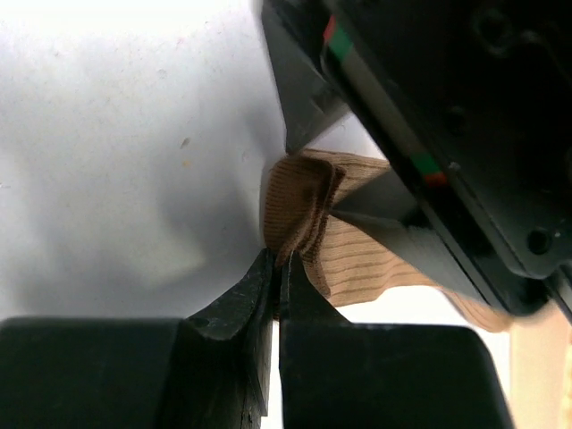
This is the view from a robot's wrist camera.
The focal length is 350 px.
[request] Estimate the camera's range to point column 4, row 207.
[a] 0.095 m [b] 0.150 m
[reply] [a] 0.095 m
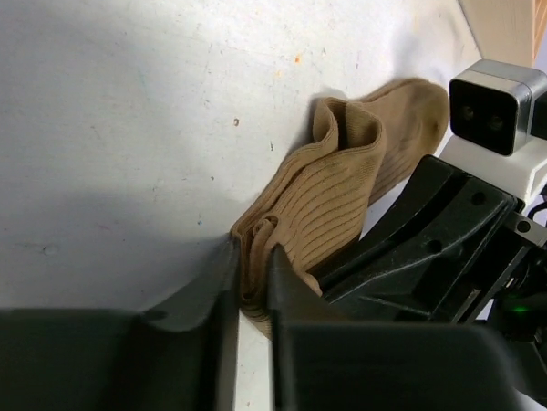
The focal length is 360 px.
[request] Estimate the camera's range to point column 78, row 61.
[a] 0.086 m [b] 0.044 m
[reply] [a] 0.086 m
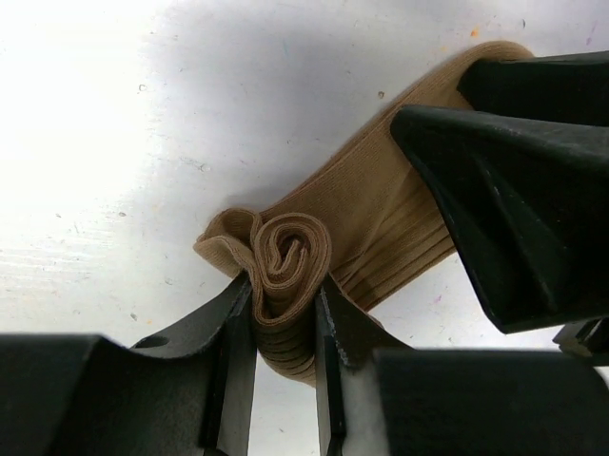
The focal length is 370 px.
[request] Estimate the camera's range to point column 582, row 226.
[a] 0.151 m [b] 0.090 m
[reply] [b] 0.090 m
